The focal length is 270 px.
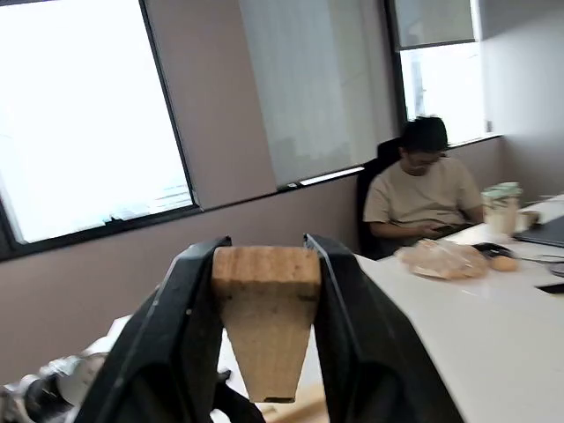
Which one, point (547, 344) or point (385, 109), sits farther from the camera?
point (385, 109)

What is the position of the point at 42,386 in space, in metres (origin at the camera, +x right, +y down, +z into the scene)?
(-0.271, 0.188, 0.309)

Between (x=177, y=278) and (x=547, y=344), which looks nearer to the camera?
(x=177, y=278)

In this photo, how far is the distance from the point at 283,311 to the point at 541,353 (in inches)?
20.44

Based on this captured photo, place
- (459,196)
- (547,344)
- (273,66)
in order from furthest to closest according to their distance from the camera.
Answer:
(273,66)
(459,196)
(547,344)

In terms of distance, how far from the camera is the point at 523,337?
1.383 feet

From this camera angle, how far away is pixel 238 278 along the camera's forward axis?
2.83 inches

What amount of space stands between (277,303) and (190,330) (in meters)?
0.025

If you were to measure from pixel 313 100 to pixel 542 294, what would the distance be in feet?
5.114

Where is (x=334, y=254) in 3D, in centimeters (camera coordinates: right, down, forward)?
(1.7, 0.8, 7.5)

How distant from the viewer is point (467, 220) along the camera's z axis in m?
1.227

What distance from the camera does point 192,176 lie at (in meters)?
1.495

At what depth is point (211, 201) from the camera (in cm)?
153.8

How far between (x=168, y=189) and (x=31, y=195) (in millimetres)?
652

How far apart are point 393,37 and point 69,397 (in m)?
2.319

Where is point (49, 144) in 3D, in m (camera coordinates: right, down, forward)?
(-1.116, -0.415, 1.335)

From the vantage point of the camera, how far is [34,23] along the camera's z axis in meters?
1.244

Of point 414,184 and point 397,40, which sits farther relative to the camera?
point 397,40

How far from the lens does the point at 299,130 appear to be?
5.659ft

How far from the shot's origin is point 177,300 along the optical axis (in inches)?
2.48

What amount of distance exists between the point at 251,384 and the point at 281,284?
68 mm

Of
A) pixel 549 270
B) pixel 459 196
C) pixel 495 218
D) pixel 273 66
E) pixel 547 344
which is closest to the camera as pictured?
pixel 547 344

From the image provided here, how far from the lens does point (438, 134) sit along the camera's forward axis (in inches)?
43.75
